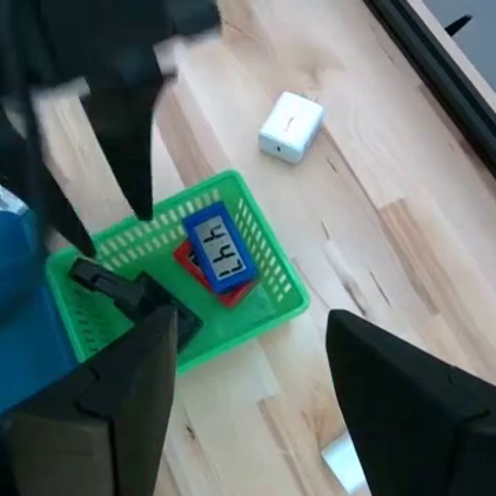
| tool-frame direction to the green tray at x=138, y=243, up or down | down |
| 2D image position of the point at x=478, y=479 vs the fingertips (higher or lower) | lower |
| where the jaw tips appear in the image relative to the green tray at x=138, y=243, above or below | below |
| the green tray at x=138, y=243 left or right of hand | left |
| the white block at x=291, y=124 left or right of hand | right |
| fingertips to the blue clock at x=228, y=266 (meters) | 0.217 |
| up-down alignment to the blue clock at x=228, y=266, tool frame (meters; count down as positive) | 0.069 |
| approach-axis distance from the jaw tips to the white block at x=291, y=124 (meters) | 0.276 |
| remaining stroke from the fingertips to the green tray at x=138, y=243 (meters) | 0.225 |
